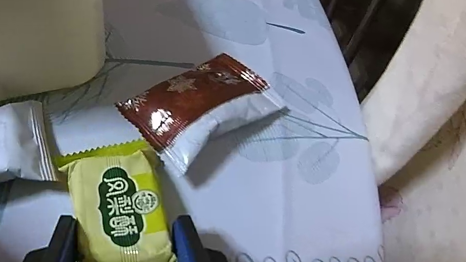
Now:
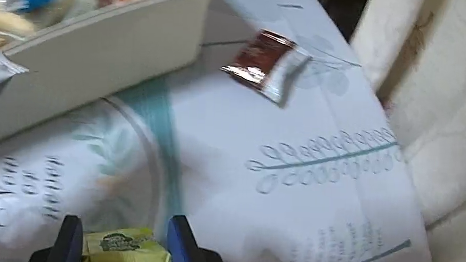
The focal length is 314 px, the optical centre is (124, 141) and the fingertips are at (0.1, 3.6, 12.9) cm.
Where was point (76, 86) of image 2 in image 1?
out of view
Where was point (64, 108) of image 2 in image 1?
out of view
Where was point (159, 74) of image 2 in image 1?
[32, 92]
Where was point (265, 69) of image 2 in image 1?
[185, 117]
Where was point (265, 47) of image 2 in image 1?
[207, 81]
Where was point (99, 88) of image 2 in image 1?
out of view
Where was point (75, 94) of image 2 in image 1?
out of view
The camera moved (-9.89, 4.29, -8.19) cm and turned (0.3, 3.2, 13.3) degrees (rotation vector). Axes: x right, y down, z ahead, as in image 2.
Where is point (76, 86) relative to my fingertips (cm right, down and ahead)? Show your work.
Match in image 1: out of view, so can't triangulate
Depth ≈ 23.2 cm
Right of the camera = (x − centre x) × depth / focal length = (76 − 124) × 23.2 / 314 = -3.5 cm
Down from the camera = (y − centre y) × depth / focal length = (86 − 141) × 23.2 / 314 = -4.1 cm
From the fingertips = (right, down, depth) − fingertips = (-3.5, -4.1, 23.2) − (0.1, 3.6, 12.9) = (-3.6, -7.7, 10.3) cm
Between the fingers? no
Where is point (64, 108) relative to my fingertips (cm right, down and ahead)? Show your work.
Match in image 1: out of view, so can't triangulate
Depth ≈ 25.0 cm
Right of the camera = (x − centre x) × depth / focal length = (64 − 124) × 25.0 / 314 = -4.8 cm
Down from the camera = (y − centre y) × depth / focal length = (108 − 141) × 25.0 / 314 = -2.6 cm
From the fingertips = (right, down, depth) − fingertips = (-4.8, -2.6, 25.0) − (0.1, 3.6, 12.9) = (-4.9, -6.2, 12.1) cm
Between the fingers? no
